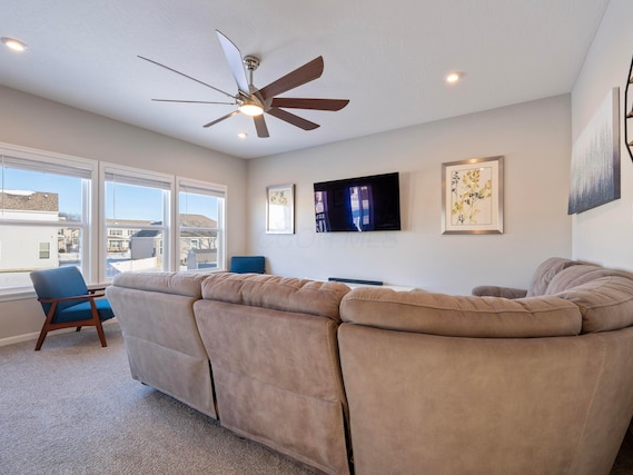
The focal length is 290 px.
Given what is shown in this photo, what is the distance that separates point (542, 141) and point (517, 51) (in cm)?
126

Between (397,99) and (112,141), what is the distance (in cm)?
376

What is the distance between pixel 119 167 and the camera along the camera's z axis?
4.07 m

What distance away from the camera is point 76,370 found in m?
2.63

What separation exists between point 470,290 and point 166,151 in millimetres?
4839

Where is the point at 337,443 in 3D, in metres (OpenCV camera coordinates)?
(0.10, 0.91, 1.29)

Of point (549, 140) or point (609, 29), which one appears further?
point (549, 140)

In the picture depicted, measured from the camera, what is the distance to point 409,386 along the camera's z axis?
3.43 ft

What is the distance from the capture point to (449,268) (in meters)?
3.73

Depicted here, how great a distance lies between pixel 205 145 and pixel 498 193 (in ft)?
14.8

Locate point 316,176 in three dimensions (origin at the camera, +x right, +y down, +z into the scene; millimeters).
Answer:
(13, -1043, 4973)

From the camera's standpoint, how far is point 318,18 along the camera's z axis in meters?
2.13

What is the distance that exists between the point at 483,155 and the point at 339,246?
93.5 inches

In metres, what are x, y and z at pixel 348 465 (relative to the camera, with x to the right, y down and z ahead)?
(0.15, 1.02, 1.30)

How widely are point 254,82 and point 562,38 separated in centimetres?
272

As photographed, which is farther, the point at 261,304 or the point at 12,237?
the point at 12,237

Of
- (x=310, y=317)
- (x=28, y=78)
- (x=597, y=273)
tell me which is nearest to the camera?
(x=310, y=317)

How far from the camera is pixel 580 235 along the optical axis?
269 cm

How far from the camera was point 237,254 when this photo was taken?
5.74 meters

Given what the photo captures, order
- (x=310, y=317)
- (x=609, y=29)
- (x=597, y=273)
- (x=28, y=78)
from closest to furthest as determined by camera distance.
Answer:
1. (x=310, y=317)
2. (x=597, y=273)
3. (x=609, y=29)
4. (x=28, y=78)

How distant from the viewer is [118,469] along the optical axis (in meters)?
1.52

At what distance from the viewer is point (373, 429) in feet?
3.84

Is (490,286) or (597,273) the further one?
(490,286)
